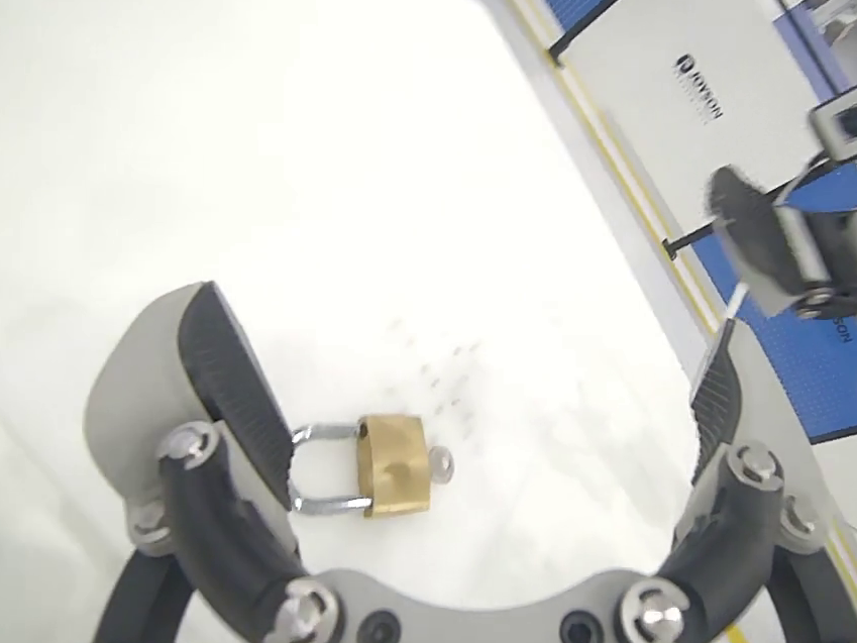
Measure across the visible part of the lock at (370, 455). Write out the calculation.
Physical size ≈ 4.4 cm
Edge pixels: (369, 415), (373, 517)
Size in pixels = √((373 - 369)² + (517 - 415)²) = 102 px
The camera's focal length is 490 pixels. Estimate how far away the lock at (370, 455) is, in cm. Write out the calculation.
Depth = focal length · physical size / size in pixels = 490 · 4.4 / 102 = 21.1 cm
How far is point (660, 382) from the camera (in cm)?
53.5
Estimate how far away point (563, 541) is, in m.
0.311
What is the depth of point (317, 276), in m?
0.245
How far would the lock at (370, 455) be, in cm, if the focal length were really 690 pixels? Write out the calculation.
Depth = focal length · physical size / size in pixels = 690 · 4.4 / 102 = 29.8 cm
